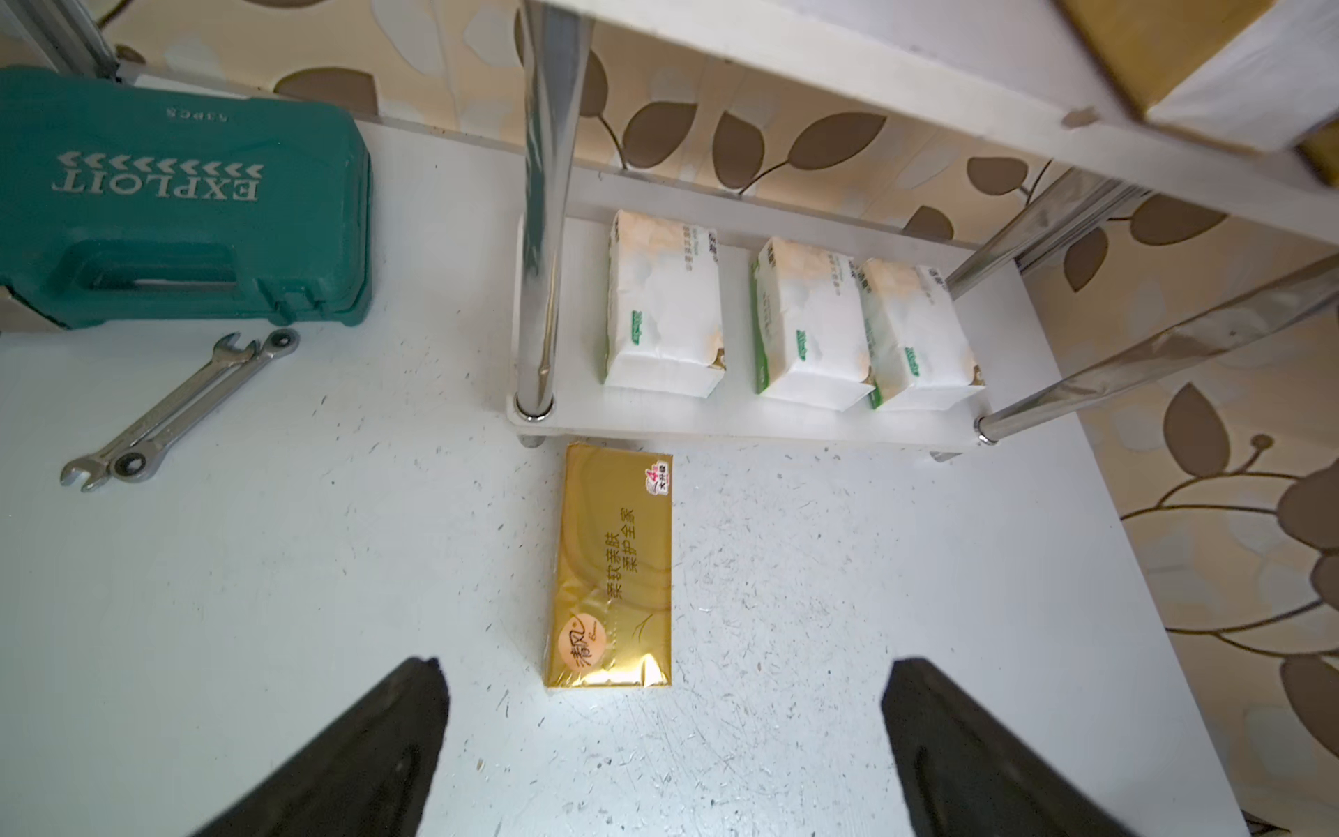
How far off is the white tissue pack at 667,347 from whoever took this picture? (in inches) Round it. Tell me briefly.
Depth: 14 in.
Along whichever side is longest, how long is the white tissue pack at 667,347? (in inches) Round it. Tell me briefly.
Estimated 5 in.
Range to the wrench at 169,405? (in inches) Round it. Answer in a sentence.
The camera is 13 in from the wrench at 169,405.
